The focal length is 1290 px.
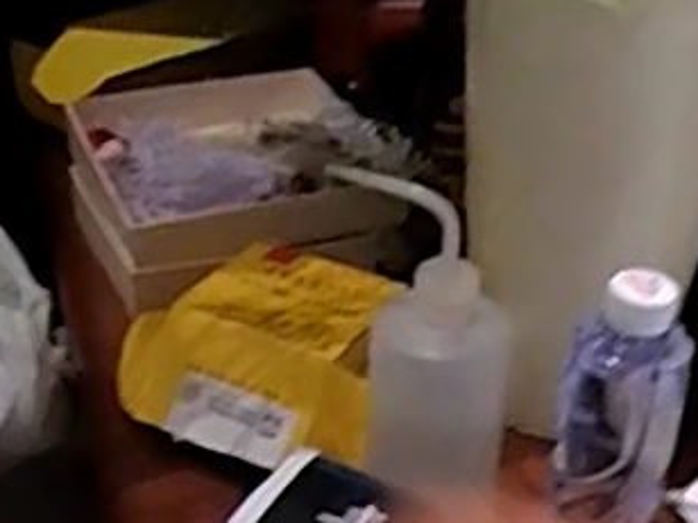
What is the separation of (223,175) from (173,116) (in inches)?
4.67

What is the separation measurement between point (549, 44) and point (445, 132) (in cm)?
21.6

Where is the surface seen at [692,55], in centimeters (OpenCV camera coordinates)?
(17.5, -10.5, 66.9)

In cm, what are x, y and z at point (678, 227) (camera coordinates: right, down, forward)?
(18.4, -1.9, 72.6)

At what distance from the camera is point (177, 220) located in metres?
0.851

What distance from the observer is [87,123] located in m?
0.976

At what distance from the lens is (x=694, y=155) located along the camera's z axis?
0.701m

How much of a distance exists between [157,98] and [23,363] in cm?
33.9

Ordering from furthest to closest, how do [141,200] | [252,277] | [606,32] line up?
[141,200]
[252,277]
[606,32]

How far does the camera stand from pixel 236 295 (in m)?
0.772

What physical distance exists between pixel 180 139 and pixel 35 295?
6.17 inches

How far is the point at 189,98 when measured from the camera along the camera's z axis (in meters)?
0.990

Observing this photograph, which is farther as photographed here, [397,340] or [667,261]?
[667,261]

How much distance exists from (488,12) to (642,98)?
9.3cm

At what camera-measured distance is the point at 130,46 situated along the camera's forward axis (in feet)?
3.354

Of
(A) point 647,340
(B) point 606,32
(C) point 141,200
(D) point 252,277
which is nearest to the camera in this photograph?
(A) point 647,340

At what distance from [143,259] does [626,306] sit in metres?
0.364

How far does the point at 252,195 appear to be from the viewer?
86.6cm

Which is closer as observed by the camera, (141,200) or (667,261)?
(667,261)

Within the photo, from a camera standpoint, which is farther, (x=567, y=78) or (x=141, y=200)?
(x=141, y=200)

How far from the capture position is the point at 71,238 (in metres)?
0.971

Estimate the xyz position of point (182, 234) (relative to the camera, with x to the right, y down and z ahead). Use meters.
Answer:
(-0.110, -0.018, 0.853)

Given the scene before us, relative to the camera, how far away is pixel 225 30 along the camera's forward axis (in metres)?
1.059
